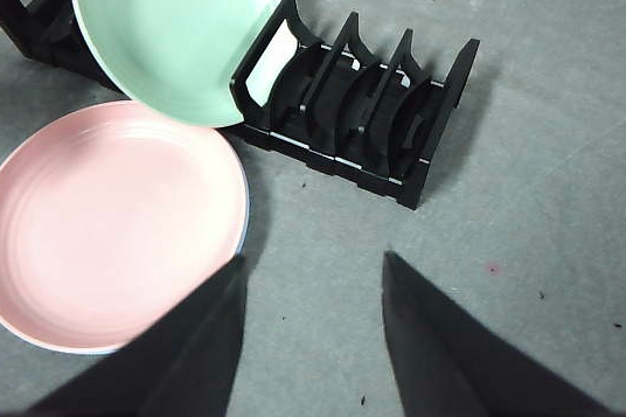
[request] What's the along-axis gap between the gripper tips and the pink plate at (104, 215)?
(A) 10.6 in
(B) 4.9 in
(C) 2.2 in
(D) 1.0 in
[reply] (A)
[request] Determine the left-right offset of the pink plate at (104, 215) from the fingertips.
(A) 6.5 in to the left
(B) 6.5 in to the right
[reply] (A)
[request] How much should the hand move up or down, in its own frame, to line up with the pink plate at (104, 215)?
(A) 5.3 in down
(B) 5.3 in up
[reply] (A)
